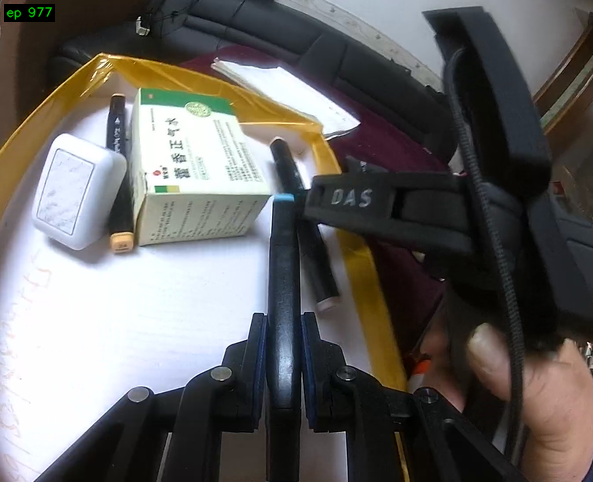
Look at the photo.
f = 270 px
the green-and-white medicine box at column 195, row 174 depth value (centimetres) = 12
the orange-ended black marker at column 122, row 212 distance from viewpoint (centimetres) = 11
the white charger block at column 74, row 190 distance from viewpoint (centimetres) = 8
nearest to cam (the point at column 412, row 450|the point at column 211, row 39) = point at column 412, row 450
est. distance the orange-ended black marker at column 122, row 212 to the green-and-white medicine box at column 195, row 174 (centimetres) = 4
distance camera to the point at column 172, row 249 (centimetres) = 13
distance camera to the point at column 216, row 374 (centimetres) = 7
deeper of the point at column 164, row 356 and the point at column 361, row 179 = point at column 164, row 356
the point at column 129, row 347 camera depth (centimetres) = 10
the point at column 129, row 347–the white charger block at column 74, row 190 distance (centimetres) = 7
